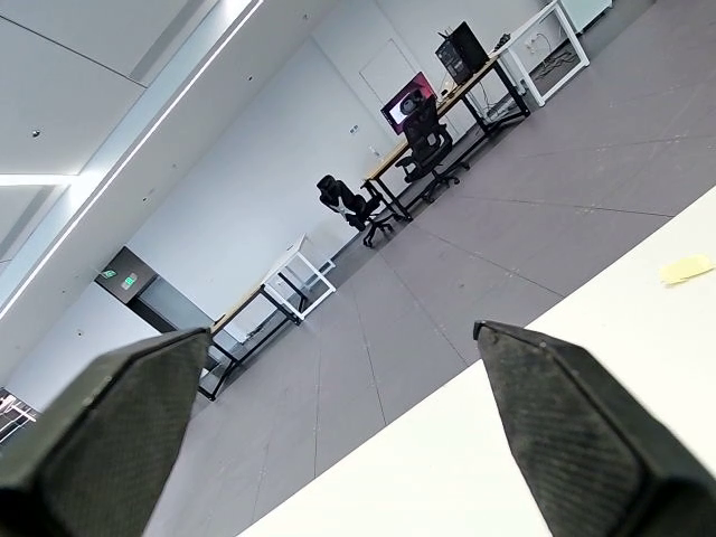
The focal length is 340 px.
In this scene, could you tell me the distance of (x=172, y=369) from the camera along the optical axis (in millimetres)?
77

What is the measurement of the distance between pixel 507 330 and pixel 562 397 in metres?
0.024

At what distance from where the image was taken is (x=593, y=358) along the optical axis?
2.66 inches

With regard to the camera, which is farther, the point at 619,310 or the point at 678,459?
the point at 619,310

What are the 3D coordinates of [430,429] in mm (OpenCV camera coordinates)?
(90, 149, 390)

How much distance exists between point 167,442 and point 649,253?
465 millimetres

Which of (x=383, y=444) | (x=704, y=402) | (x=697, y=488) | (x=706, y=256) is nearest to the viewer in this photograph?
(x=697, y=488)

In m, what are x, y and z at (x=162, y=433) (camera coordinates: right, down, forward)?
(-0.040, 0.028, 0.071)

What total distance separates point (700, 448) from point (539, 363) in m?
0.249

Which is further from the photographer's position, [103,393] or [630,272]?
[630,272]

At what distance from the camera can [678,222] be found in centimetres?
36.3

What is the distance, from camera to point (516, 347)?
0.080 metres

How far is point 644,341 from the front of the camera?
29.4cm

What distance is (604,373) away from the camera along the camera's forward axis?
64 millimetres

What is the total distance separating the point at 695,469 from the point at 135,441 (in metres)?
0.089

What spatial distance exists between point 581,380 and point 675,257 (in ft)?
1.274

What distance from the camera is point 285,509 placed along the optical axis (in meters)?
0.480

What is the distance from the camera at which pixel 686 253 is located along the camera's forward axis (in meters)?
0.325

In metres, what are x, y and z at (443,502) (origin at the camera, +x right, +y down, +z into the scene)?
(0.085, 0.188, 0.316)

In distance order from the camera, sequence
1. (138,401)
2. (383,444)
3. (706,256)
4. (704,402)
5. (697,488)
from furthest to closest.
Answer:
(383,444)
(706,256)
(704,402)
(138,401)
(697,488)

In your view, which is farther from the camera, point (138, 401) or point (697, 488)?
point (138, 401)

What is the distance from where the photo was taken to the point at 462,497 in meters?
0.306

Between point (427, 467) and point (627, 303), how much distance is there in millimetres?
257
